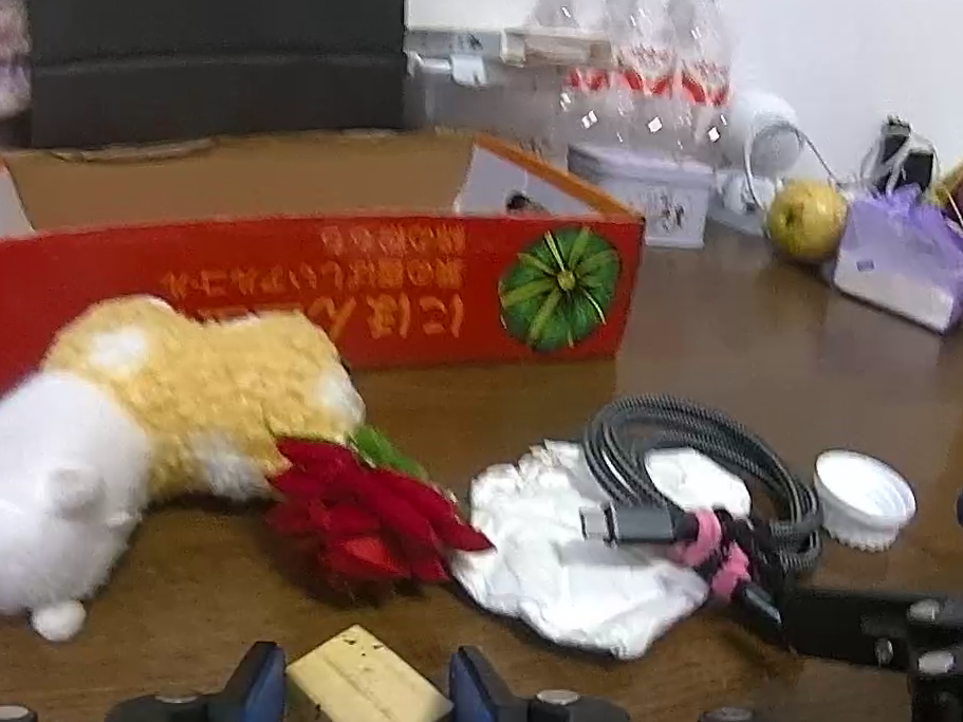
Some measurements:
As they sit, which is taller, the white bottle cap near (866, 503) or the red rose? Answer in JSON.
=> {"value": "red rose"}
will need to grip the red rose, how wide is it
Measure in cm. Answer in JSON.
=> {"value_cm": 3.0}
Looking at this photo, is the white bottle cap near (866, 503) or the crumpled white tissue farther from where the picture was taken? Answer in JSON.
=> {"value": "white bottle cap"}
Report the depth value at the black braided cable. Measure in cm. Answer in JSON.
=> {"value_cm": 25.4}
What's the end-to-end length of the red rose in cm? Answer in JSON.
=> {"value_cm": 4.8}
